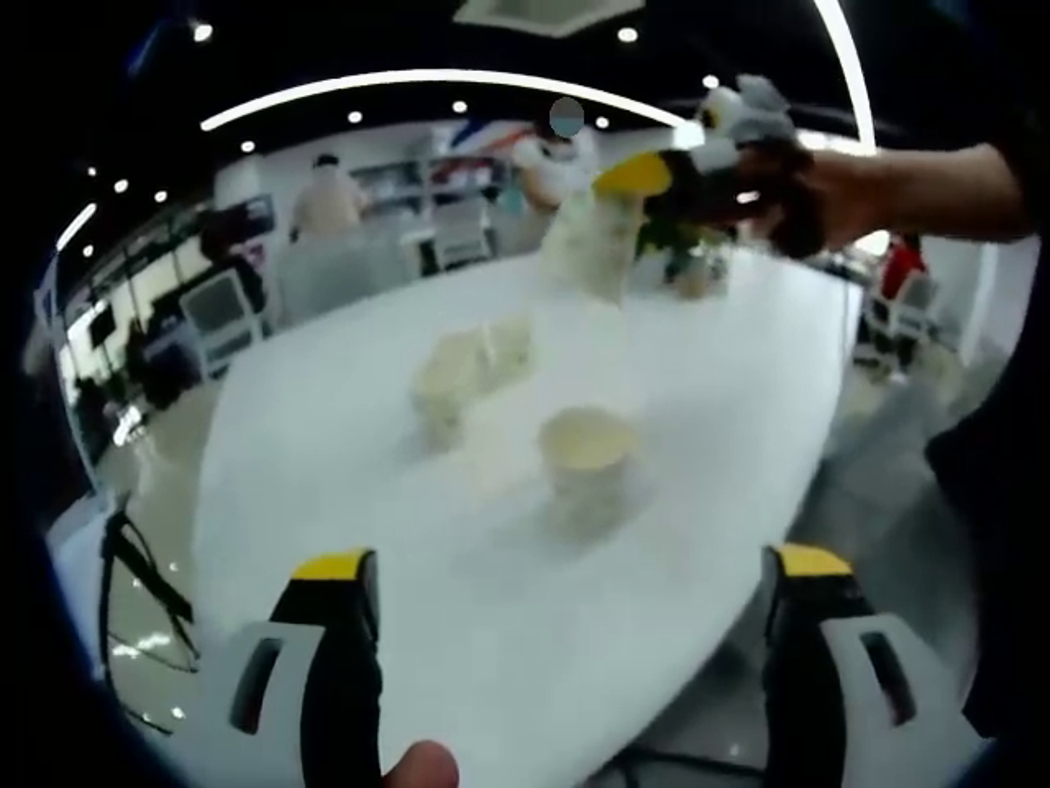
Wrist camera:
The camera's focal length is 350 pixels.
- How does the green plant compare with the single cup in distance from the camera? Answer farther or closer.
- farther
- Quick check: is the single cup narrow enough for fingers that open to 8 cm? Reply YES or NO.
- YES
- To bring the single cup over to the green plant, does the robot need to move it down or up in the image?
- up
